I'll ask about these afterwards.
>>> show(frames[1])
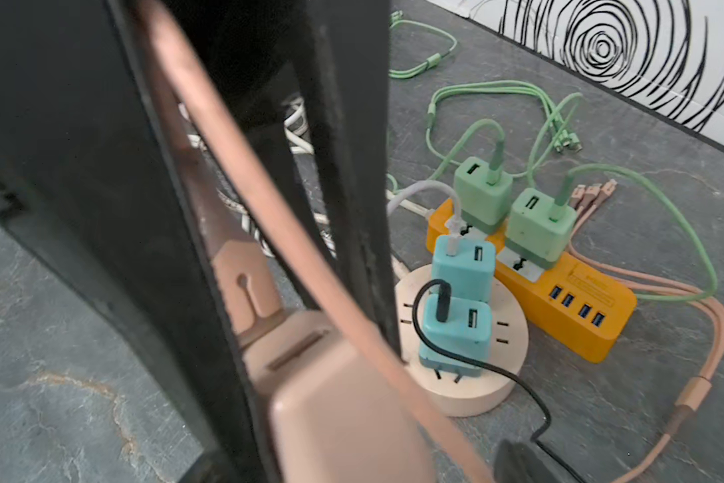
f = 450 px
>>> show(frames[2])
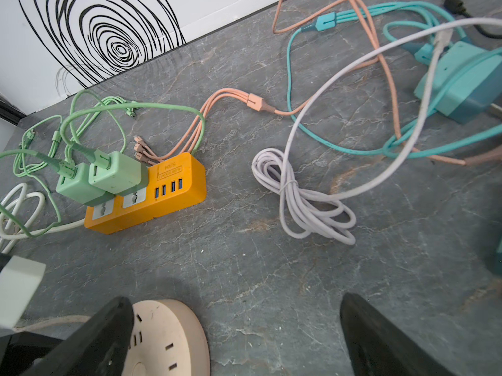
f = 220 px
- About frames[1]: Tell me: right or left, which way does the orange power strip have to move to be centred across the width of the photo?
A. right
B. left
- B
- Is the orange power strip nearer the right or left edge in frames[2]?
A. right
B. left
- B
